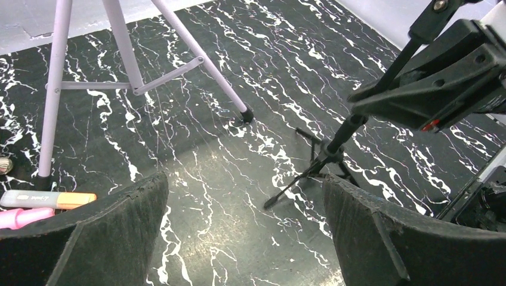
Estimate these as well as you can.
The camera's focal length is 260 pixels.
Which sideways error, right or left from the camera's view, does the orange-capped highlighter at (16, 198) have when the gripper is the reference?
left
The orange-capped highlighter at (16, 198) would end up on which side, left or right, if the picture were turned through 360°?
left
